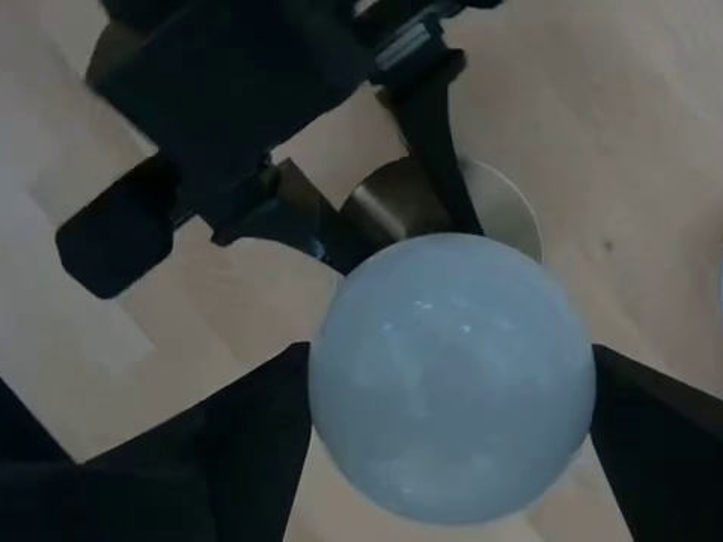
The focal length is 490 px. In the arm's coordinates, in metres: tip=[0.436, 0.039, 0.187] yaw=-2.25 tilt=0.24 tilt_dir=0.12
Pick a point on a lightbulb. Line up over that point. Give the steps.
Lightbulb: pixel (448, 375)
Spot straight below the gripper: (450, 357)
Offset right in the picture: about 0.001 m
Offset up in the picture: about 0.002 m
Picture right, in the arm's axes = (cos(yaw), sin(yaw)) = (cos(-2.25), sin(-2.25)) = (-0.628, -0.778)
Picture up, in the arm's axes = (-sin(yaw), cos(yaw)) = (0.778, -0.628)
Move = offset right * picture right + offset up * picture up = 0.001 * (-0.628, -0.778) + 0.002 * (0.778, -0.628) = (0.001, -0.002) m
New position = tip + move = (0.436, 0.039) + (0.001, -0.002) = (0.437, 0.037) m
Distance to move = sqrt(0.001^2 + (-0.002)^2) = 0.002 m
Lined up before moving (within 0.02 m)? 0.002 < 0.02, so yes
